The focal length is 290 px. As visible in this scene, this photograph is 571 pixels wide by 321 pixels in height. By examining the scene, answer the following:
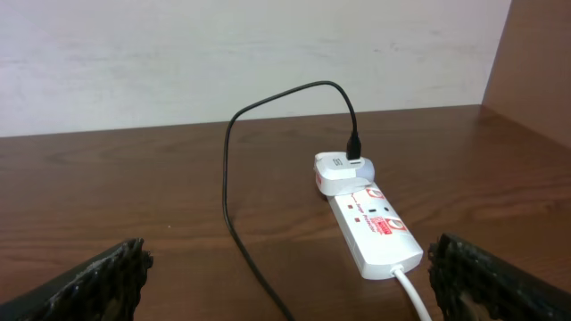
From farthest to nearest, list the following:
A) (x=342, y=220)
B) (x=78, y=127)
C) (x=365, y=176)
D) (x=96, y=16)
(x=78, y=127) → (x=96, y=16) → (x=365, y=176) → (x=342, y=220)

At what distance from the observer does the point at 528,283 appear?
0.061 meters

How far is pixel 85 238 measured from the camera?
0.334 meters

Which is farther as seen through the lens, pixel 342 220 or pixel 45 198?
pixel 45 198

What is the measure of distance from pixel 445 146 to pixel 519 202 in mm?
152

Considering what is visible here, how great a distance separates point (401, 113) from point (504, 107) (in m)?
0.216

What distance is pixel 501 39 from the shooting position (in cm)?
59.9

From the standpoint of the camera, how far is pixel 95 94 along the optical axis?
54.7 cm

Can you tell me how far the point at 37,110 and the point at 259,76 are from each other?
1.403 feet

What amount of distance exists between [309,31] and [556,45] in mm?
425

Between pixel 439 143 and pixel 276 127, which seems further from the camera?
pixel 276 127

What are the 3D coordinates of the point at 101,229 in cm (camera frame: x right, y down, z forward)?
(-21.9, 8.5, 34.6)

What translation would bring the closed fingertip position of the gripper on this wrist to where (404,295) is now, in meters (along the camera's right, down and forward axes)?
(0.110, 0.088, 0.164)

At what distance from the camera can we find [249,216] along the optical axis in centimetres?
35.7

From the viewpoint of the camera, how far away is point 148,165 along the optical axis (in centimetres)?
46.9

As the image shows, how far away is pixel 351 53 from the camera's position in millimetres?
580

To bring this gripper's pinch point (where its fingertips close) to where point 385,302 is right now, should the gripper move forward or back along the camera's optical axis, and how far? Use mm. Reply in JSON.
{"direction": "forward", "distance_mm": 159}

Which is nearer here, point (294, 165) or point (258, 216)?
point (258, 216)

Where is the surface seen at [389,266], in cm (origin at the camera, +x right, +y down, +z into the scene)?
(9.9, 9.9, 26.8)

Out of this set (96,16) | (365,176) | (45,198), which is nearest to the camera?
(365,176)

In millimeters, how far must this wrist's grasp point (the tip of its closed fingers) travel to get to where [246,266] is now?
215

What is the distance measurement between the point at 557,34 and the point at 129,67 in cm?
75.2

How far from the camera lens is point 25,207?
0.388 meters

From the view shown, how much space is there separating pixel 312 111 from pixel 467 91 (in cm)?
36.1

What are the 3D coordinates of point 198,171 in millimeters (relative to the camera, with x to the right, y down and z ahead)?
(-130, 19, 448)

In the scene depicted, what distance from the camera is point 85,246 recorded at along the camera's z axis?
1.060ft

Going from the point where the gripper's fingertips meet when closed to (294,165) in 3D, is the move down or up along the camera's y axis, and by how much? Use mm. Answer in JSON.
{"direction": "up", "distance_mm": 25}
